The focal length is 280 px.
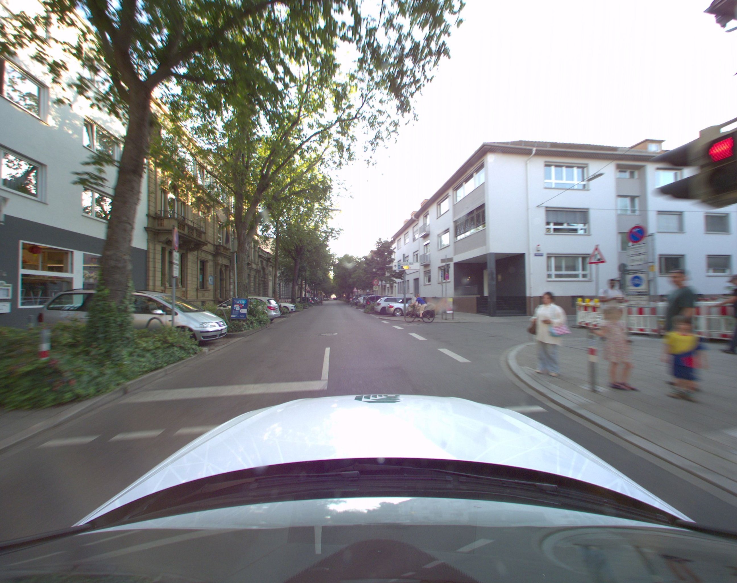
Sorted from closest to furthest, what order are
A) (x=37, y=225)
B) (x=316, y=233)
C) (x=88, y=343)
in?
(x=88, y=343)
(x=37, y=225)
(x=316, y=233)

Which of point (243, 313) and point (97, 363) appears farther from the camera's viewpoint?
point (243, 313)

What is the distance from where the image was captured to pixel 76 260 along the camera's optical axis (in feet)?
35.8

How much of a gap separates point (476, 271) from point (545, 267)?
575cm

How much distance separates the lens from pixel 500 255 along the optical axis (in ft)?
61.2

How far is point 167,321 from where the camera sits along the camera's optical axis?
800cm

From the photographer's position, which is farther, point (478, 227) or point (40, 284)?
point (478, 227)

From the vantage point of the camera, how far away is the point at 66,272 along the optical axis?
480 inches

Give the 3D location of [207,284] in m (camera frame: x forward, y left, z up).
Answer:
(22.05, 13.31, 0.39)

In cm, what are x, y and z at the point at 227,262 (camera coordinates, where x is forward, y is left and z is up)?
(2530, 1344, 248)

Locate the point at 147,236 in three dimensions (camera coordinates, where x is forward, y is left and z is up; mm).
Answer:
(14945, 12274, 2849)

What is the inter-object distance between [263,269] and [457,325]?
109 ft

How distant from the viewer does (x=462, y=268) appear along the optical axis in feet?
75.2

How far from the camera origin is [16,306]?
8794 millimetres

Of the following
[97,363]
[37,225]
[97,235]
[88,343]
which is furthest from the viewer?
[97,235]

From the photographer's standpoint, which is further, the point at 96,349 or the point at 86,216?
the point at 86,216

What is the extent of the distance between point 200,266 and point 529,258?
23.7 metres

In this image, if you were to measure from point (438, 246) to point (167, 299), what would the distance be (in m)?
22.2

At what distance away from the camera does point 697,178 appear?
2752mm

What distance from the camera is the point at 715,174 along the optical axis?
261 centimetres

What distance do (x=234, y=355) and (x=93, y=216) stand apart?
1049 cm

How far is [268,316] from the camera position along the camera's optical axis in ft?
48.7

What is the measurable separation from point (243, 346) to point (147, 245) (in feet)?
36.2
